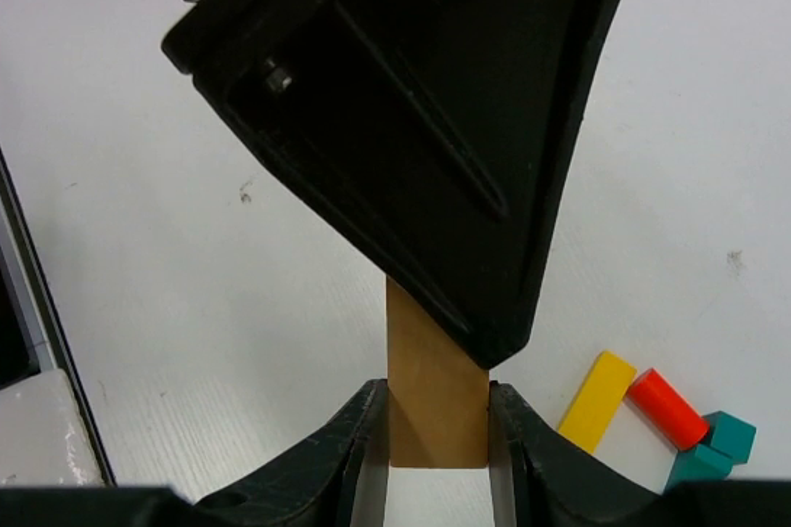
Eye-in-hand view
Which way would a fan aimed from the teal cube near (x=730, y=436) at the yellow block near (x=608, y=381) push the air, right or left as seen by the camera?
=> Left
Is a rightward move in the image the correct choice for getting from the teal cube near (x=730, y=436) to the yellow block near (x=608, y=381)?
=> No
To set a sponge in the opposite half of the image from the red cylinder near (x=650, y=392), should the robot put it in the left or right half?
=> Left
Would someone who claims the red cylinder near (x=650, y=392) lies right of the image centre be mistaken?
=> No
